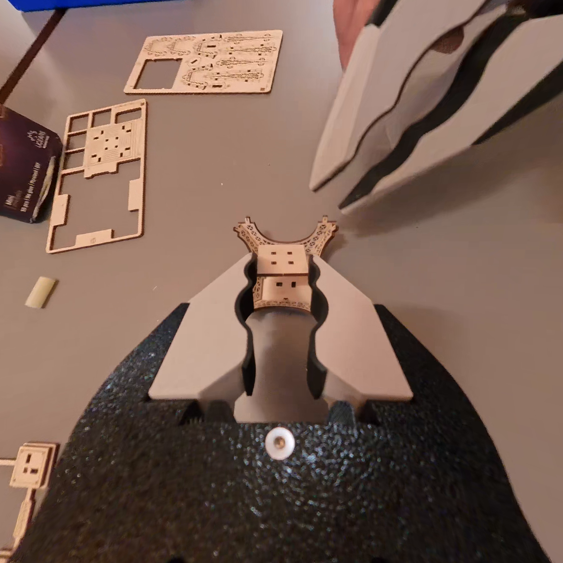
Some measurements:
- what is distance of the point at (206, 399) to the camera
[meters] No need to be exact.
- Maybe 0.06 meters.
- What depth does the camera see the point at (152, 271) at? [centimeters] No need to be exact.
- The camera is 20 centimeters from the point at (152, 271).
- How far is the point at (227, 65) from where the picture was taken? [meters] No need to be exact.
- 0.25 meters.
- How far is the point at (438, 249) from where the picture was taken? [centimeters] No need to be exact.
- 18 centimeters from the camera.
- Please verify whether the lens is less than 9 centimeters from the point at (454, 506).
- Yes.
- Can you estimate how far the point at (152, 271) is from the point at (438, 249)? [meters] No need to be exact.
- Somewhere around 0.23 meters.
